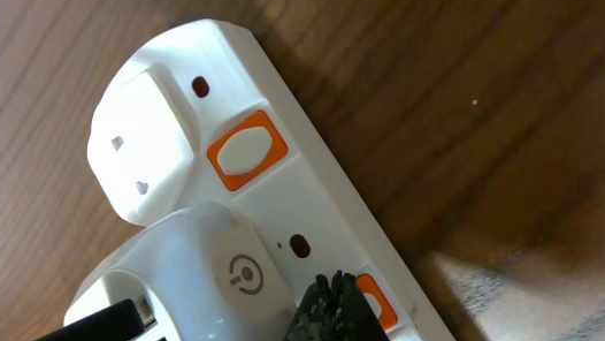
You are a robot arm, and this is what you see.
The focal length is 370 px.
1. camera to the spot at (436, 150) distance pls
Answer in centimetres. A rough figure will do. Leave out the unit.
11
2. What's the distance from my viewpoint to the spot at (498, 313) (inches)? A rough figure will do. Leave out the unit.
4
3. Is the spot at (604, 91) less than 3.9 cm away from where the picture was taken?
no
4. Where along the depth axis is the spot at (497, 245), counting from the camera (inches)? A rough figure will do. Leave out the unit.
4
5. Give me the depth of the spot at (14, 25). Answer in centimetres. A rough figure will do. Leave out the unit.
21
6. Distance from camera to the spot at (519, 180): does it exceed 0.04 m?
yes
